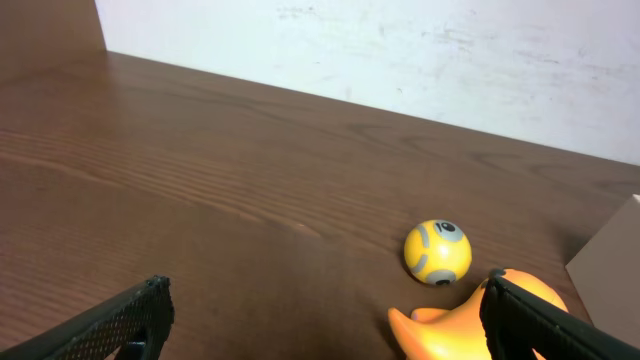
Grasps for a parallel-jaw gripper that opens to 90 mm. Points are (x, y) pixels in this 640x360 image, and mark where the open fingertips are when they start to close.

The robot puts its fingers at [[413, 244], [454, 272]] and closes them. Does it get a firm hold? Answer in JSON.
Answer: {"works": false, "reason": "too_narrow"}

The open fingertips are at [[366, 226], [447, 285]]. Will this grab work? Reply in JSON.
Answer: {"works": false, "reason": "slips"}

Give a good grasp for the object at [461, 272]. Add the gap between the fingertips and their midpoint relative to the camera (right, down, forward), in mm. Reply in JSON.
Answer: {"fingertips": [[389, 244], [484, 273]], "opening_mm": 86, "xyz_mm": [103, 70, 292]}

